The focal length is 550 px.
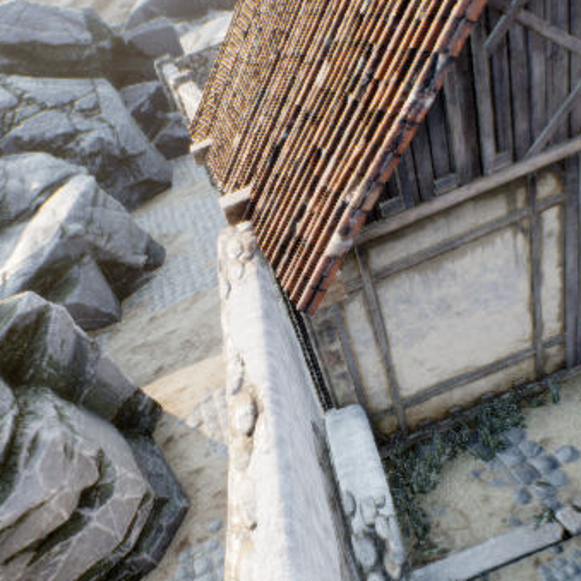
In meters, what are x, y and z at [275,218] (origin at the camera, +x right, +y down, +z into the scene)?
(-0.16, -0.66, 5.48)

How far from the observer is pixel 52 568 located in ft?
17.4

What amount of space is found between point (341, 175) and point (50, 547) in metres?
4.64

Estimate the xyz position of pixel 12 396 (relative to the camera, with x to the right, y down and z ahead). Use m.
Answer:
(-3.11, 1.20, 5.86)

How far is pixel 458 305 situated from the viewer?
599 cm

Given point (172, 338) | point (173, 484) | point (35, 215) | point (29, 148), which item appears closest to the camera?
point (173, 484)

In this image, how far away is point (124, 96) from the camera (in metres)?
22.1

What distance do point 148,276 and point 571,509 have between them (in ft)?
33.9

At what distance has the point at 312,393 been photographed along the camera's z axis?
636cm

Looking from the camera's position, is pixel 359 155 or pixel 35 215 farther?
pixel 35 215

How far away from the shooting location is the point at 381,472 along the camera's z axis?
5.34 metres

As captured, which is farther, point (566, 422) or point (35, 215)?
point (35, 215)

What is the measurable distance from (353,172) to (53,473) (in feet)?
13.2

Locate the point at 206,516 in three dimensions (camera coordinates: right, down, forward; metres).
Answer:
(-1.08, 2.90, 6.63)

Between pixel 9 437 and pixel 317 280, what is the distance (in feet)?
11.4

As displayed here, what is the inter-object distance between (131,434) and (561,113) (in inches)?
262

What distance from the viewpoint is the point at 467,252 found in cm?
573

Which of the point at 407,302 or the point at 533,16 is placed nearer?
the point at 533,16

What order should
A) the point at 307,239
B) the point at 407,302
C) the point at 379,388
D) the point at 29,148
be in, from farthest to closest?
the point at 29,148 → the point at 379,388 → the point at 407,302 → the point at 307,239

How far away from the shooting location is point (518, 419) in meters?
6.43

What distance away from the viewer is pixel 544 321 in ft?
21.1

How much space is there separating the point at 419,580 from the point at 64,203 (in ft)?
36.9

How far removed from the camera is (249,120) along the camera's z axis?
7.45 meters
